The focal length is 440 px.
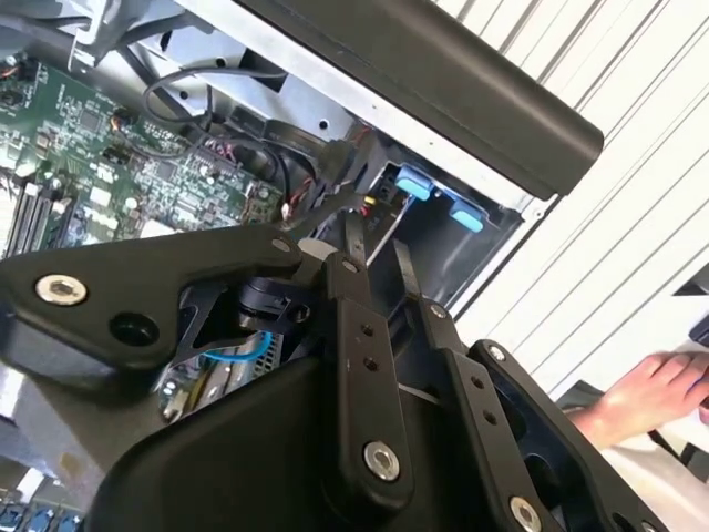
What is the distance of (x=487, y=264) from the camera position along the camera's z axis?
0.213 metres

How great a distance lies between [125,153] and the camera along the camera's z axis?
32.3 centimetres

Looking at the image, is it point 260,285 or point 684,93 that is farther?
point 684,93

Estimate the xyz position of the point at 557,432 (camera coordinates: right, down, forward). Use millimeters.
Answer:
(45, 37, 95)

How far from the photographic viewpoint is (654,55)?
31.4cm

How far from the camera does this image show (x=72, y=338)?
0.204 feet

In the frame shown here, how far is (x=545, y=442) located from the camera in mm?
97

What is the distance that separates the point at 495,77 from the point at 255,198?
8.59 inches

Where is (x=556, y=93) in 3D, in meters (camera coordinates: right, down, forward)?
(0.152, -0.127, 0.325)

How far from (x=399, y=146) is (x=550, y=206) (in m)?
0.073

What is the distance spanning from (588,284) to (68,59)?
0.466 m

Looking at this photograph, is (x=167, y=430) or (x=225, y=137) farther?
(x=225, y=137)

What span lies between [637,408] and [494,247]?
53.7 centimetres

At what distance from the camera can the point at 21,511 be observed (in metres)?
0.357

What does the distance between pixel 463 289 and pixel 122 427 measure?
182mm

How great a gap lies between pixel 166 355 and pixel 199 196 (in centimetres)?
29.5

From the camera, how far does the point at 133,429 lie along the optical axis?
0.066 metres

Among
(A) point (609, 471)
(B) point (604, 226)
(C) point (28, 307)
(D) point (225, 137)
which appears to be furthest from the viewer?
(B) point (604, 226)

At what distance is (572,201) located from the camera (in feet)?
1.214

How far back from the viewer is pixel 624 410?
60.1cm

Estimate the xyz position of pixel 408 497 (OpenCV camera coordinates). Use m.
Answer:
(0.008, 0.034, 0.063)

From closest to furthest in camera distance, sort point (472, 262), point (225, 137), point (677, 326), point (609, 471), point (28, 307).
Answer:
1. point (28, 307)
2. point (609, 471)
3. point (472, 262)
4. point (225, 137)
5. point (677, 326)
